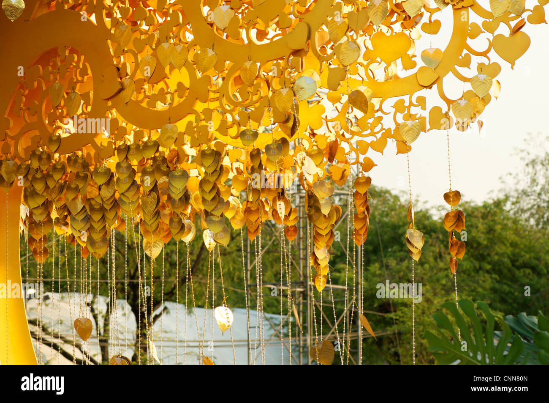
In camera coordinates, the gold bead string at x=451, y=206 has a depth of 12.0 feet.
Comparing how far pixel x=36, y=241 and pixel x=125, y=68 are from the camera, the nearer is pixel x=125, y=68.
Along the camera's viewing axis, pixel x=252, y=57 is 11.9 feet out.
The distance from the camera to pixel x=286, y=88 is 11.6 feet.
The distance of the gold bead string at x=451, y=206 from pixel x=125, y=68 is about 5.6 feet.
